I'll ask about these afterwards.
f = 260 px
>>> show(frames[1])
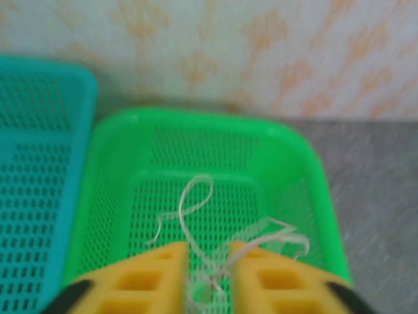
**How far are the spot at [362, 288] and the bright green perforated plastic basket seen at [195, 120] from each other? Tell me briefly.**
Somewhere around 31.4 cm.

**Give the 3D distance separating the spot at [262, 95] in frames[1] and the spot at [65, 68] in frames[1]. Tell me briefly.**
Estimated: 27.4 cm.

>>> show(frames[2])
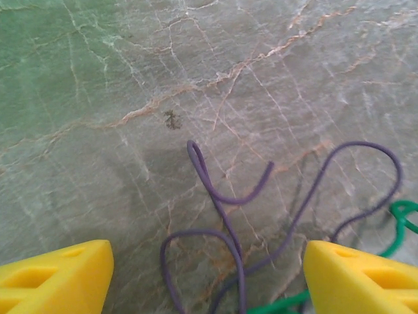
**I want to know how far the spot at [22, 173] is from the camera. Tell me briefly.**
Depth: 9.5 cm.

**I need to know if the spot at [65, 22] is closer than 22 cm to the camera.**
Yes.

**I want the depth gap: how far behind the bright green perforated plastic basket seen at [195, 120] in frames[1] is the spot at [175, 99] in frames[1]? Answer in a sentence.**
The spot at [175, 99] in frames[1] is 8.4 cm farther back.

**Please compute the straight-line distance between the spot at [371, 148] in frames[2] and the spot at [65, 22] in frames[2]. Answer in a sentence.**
The distance is about 14.5 cm.

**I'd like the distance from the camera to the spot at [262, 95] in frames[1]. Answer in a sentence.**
That's 40.7 cm.

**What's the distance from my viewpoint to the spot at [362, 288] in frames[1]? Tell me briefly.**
34.7 cm, roughly.

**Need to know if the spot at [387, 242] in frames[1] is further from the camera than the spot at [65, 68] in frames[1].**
Yes.

